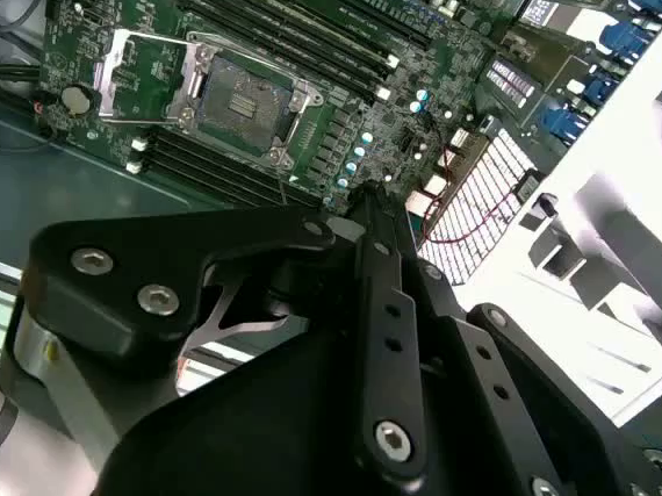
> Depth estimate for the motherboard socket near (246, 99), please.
13.2 in
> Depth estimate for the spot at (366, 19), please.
11.9 in
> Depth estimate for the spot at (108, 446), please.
2.7 in
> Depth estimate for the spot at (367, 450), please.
2.4 in
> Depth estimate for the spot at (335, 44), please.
12.3 in
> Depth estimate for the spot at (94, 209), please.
12.8 in
